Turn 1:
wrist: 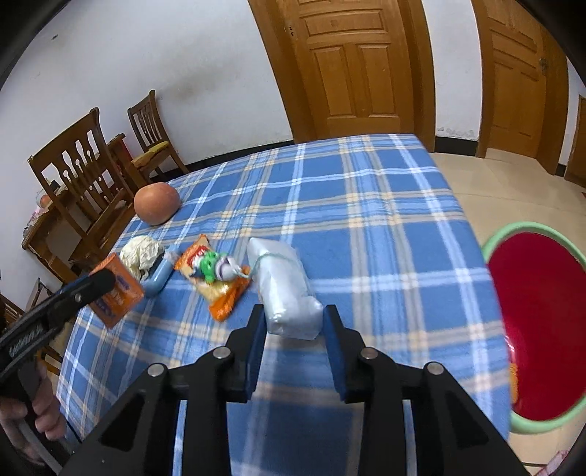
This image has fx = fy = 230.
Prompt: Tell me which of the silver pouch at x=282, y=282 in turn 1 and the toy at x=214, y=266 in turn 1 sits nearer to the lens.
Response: silver pouch

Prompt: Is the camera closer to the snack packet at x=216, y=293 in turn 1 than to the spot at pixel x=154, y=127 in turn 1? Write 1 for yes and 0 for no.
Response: 1

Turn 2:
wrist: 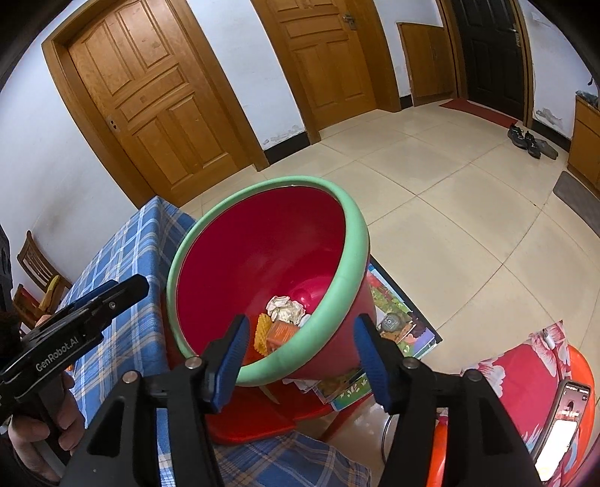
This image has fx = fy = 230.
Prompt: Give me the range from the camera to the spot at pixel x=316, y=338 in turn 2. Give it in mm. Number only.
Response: 145

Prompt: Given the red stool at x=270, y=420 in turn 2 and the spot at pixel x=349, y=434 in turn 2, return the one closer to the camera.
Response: red stool at x=270, y=420 in turn 2

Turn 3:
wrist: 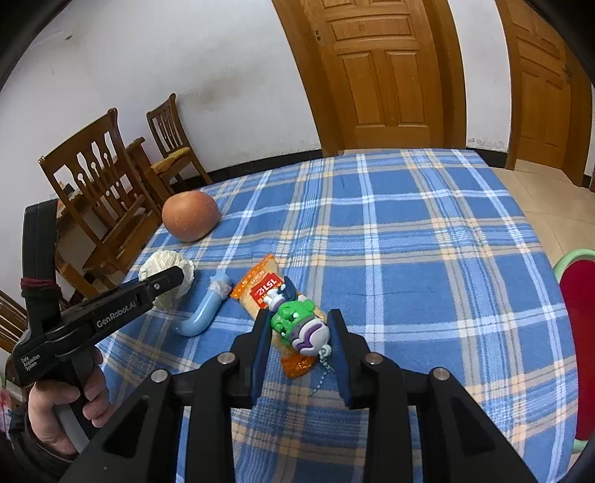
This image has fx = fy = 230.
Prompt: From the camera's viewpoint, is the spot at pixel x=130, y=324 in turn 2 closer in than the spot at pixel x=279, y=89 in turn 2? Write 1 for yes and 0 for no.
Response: 1

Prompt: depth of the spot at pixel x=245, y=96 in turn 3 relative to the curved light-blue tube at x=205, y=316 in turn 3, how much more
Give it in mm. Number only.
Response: 1020

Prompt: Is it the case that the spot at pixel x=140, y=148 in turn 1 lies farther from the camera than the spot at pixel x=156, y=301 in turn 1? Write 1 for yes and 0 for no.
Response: 1

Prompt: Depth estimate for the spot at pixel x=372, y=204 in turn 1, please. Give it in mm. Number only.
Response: 214

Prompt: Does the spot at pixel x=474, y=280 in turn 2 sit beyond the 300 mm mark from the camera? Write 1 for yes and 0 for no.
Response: 1

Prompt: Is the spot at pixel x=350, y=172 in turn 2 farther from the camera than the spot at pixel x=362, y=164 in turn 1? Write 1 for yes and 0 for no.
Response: 1

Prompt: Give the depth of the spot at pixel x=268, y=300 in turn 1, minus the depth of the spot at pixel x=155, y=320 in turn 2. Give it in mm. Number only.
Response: -73

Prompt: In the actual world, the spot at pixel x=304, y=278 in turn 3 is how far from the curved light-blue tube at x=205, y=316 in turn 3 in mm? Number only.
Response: 92

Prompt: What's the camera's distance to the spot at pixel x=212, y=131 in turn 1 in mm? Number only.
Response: 1462

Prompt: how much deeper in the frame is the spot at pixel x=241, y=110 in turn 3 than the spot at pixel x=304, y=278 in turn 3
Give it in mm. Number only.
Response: 1104

